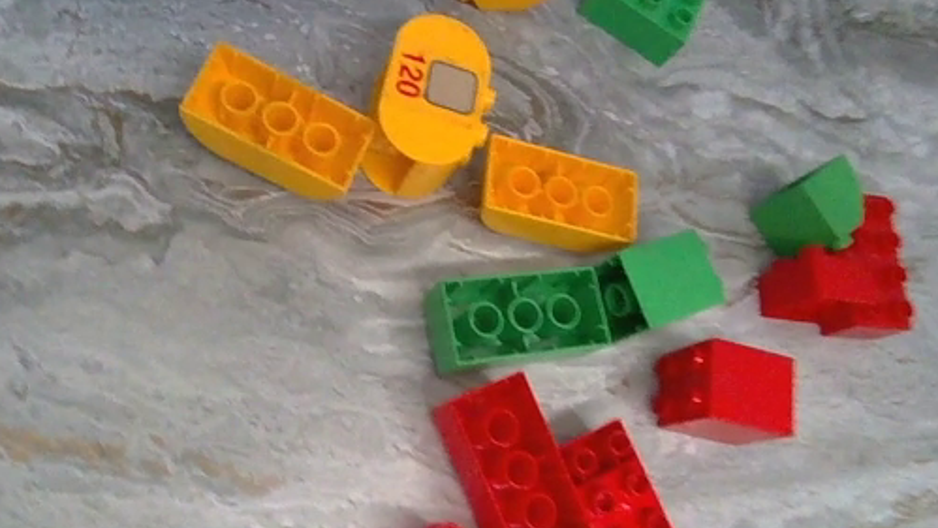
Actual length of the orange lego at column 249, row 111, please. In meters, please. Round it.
0.06 meters.

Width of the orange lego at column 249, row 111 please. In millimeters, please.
36 millimeters.

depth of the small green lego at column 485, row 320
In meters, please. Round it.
0.27 meters.

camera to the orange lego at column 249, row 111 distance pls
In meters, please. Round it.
0.26 meters.

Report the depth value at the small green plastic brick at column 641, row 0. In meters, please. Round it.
0.32 meters.

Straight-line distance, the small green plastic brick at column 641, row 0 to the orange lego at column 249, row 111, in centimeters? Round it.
19 centimeters.

